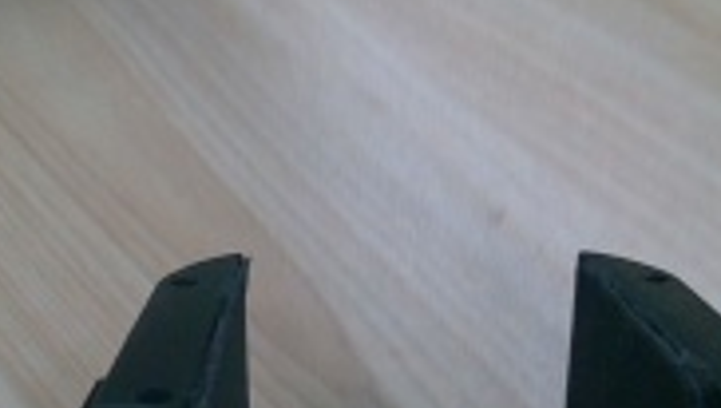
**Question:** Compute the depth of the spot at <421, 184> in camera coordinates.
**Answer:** 0.149 m.

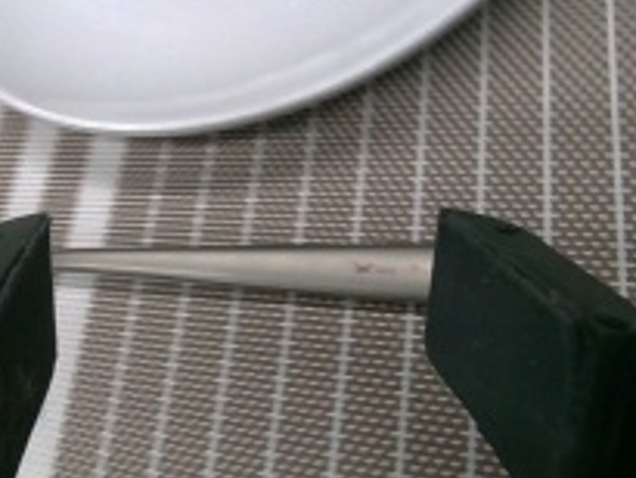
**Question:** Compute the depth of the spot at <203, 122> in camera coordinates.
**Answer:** 0.151 m.

